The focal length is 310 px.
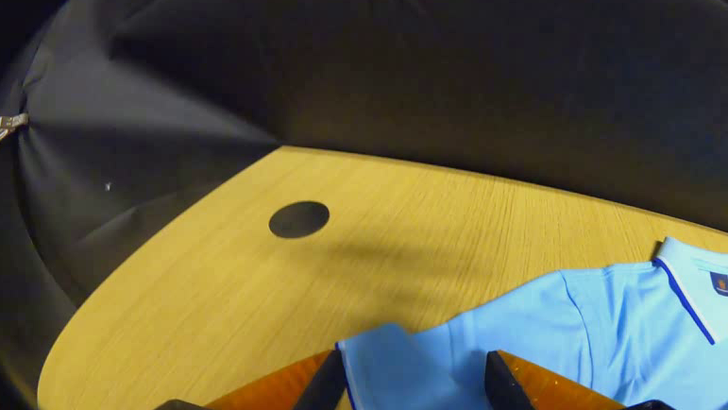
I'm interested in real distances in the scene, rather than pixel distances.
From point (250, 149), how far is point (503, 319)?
0.357m

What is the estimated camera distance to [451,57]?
0.189 meters

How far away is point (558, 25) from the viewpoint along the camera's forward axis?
5.12 inches

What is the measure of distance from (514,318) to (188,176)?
0.424 m

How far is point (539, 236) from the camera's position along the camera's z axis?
182mm

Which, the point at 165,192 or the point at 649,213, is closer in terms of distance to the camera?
the point at 649,213

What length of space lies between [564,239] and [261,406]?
0.687 feet

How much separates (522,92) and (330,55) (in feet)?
0.509

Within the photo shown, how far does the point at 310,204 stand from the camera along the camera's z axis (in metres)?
0.246

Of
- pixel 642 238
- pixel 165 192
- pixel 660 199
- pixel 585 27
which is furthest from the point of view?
pixel 165 192

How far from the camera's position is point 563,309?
0.134m

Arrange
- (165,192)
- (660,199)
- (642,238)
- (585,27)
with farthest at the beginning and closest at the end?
(165,192) > (660,199) > (642,238) > (585,27)

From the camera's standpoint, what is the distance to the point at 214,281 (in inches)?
7.12

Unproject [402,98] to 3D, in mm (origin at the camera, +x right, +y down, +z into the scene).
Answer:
(29, -101, 241)

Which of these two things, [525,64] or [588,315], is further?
[525,64]

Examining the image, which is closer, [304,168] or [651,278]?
[651,278]

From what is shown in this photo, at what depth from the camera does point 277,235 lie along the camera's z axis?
21.6 centimetres

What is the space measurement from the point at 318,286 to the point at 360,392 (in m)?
0.073

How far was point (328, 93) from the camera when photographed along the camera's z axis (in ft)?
0.874

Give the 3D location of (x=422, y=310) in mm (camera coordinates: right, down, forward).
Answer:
(29, 62, 149)

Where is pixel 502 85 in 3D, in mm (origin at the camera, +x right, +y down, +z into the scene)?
(95, -102, 191)

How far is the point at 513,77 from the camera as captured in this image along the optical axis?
18.1cm

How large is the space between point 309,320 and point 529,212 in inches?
6.96
